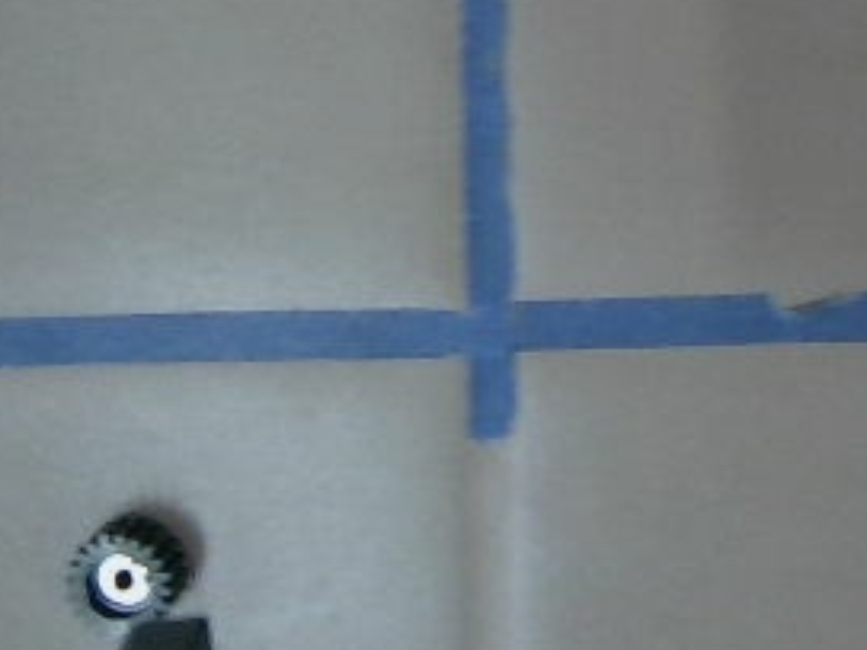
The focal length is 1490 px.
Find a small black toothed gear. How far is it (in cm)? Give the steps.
Pixel: (132, 568)
Edges: (88, 613), (170, 532)
Span in pixels = √((170 - 88)² + (613 - 532)²) = 115 px
Real span ≈ 2.4 cm
Depth = focal length × real span / span in pixels = 1490 × 2.4 / 115 = 31.1 cm
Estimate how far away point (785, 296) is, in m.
0.290
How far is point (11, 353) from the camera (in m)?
0.300
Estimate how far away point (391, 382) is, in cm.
29.6
